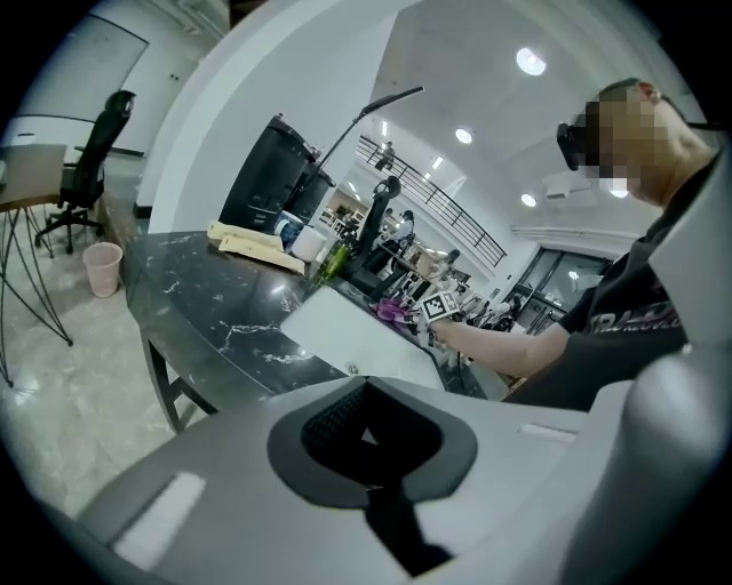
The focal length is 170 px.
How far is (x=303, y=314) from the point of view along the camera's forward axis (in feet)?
1.017

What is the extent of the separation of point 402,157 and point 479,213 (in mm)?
3199

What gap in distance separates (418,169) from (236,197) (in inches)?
232.15

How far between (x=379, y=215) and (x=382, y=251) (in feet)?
1.936

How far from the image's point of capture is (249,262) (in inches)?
12.73

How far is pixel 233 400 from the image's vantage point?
12.1 cm

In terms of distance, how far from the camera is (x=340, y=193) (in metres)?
5.245

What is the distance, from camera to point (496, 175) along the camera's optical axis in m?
3.709

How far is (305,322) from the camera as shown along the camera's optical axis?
0.972 feet

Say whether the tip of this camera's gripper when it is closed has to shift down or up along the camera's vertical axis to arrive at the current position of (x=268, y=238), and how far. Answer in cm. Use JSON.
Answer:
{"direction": "up", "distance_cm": 20.1}

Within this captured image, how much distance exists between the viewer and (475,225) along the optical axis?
509.4 centimetres

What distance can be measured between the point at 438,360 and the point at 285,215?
0.693m

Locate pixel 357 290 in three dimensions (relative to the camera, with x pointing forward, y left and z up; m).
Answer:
(0.635, 0.024, 0.010)

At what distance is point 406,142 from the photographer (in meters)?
4.227

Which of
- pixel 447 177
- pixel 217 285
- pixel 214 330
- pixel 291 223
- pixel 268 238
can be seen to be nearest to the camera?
pixel 214 330

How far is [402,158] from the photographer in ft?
15.690

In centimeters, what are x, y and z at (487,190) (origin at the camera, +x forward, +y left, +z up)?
(440.1, -402.1, 336.1)

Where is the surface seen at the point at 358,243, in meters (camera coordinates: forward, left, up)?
(1.140, 0.036, 0.335)

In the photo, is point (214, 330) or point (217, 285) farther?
point (217, 285)

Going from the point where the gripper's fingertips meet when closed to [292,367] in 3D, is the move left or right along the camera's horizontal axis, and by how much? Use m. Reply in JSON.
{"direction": "left", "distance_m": 0.097}

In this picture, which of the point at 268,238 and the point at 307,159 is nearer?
the point at 268,238

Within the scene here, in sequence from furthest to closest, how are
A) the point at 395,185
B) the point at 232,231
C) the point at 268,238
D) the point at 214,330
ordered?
the point at 395,185 → the point at 268,238 → the point at 232,231 → the point at 214,330

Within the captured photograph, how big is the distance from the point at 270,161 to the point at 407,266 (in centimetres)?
107.3

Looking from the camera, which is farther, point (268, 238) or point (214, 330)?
point (268, 238)

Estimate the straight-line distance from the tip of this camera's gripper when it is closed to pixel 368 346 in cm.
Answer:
27.3

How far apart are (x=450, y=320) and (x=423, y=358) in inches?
6.29

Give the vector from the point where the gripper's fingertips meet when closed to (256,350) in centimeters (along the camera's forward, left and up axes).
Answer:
(7.3, 13.7, -1.5)
